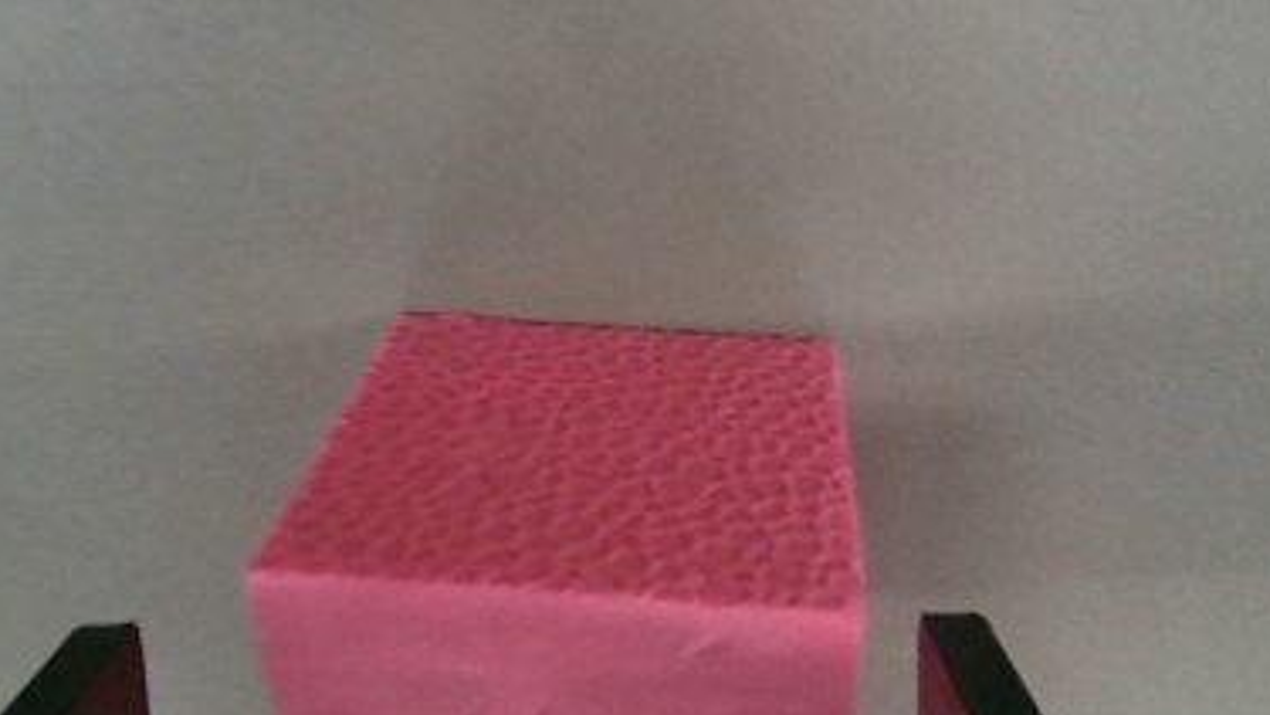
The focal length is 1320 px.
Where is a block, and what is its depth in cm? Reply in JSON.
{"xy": [557, 581], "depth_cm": 12.4}
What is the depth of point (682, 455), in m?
0.147
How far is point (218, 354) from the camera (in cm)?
18.7
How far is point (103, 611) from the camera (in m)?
0.203
